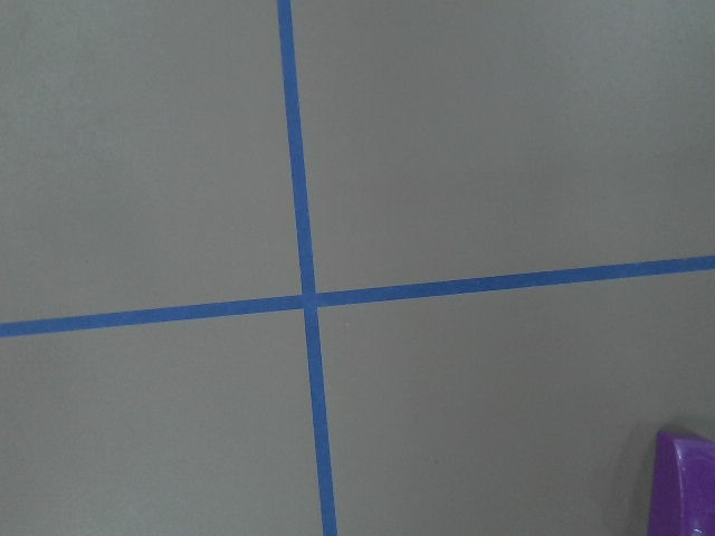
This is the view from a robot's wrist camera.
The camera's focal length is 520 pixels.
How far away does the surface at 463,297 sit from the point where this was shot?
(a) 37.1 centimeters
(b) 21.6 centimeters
a
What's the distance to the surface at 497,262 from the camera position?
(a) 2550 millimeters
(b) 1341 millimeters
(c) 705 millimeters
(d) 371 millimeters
d
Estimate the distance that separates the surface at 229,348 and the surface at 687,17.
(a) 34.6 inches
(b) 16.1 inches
b
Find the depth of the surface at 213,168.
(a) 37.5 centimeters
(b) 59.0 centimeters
a
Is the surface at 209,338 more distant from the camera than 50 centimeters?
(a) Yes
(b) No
b
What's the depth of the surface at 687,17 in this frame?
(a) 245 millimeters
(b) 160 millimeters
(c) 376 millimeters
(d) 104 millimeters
c
